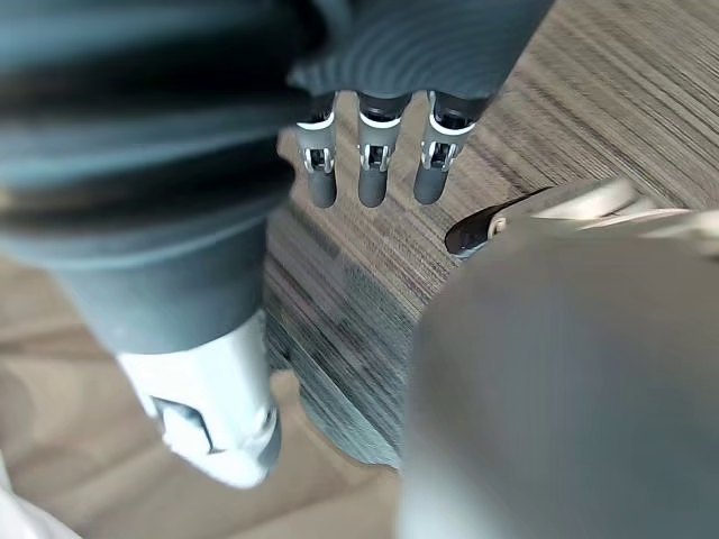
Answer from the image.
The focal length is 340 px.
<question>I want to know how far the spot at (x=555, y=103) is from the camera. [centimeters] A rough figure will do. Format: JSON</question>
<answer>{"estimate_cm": 54}</answer>
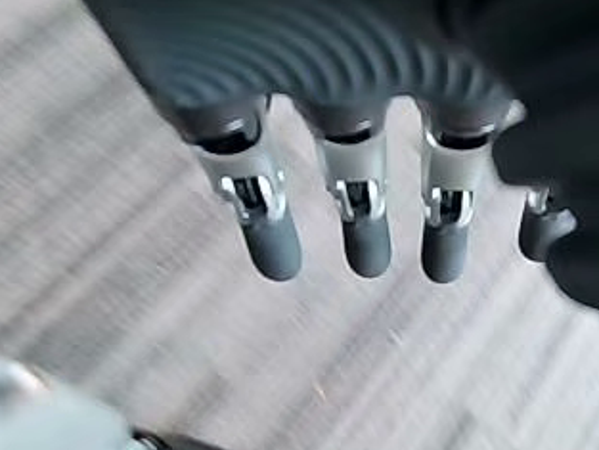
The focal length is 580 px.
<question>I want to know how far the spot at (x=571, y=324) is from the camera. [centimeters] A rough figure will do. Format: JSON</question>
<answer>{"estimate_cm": 62}</answer>
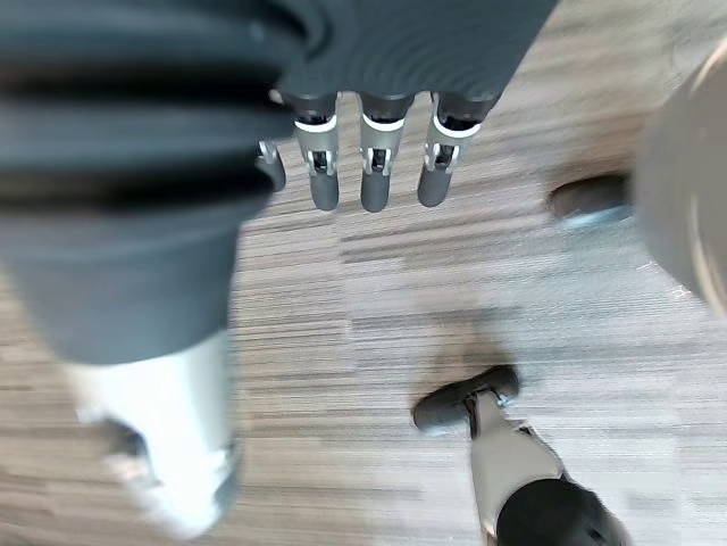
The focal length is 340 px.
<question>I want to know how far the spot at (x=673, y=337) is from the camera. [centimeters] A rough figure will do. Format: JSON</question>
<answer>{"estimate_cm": 53}</answer>
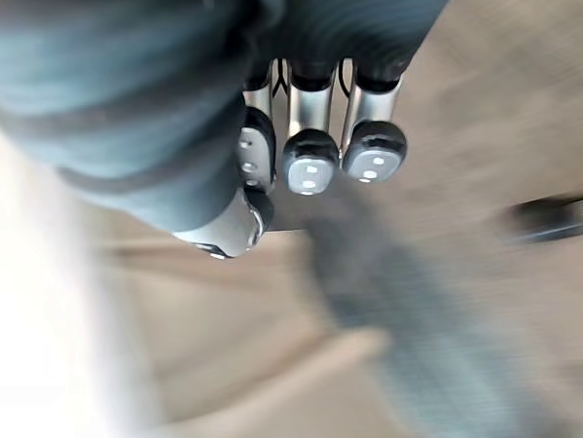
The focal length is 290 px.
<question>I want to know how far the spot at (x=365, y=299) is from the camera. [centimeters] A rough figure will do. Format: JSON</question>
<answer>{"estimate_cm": 62}</answer>
